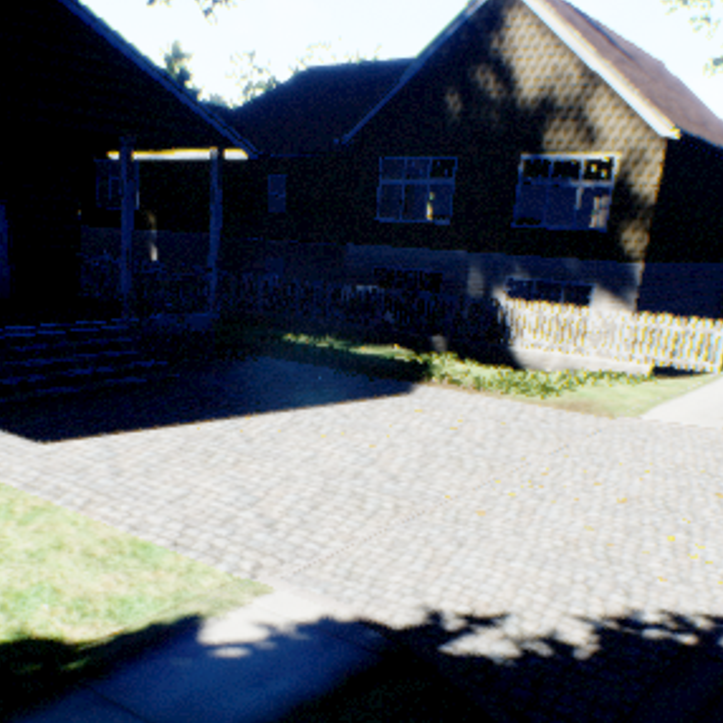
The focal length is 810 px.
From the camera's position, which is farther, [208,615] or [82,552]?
[82,552]

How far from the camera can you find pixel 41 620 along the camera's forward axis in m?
5.94

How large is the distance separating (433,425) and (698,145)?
16.1 meters

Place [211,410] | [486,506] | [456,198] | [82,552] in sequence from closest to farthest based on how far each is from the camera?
[82,552] → [486,506] → [211,410] → [456,198]

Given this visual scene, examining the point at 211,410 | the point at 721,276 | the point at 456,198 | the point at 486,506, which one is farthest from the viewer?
the point at 721,276

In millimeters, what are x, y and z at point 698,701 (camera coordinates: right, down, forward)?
(2373, 2422, 5668)

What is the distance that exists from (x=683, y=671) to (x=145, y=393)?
1083 centimetres

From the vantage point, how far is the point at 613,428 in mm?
14480

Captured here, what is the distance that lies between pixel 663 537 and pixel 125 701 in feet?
20.6

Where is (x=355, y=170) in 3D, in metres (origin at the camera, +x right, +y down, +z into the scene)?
(-0.38, -6.36, 29.68)

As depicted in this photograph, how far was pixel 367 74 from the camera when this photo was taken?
39955 mm

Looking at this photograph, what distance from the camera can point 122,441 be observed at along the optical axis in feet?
37.1

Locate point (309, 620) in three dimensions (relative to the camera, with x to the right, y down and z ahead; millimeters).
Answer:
(-414, 2061, 6159)

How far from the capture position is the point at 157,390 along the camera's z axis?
14.9 meters

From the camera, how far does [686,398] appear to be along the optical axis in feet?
57.2

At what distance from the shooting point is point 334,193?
36274 millimetres

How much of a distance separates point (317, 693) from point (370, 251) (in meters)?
25.2

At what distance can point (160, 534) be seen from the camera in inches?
312

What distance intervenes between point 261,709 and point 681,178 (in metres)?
24.6

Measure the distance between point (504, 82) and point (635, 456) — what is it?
17.0m

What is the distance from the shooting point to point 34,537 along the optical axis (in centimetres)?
761

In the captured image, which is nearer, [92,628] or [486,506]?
[92,628]

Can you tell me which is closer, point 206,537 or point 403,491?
point 206,537
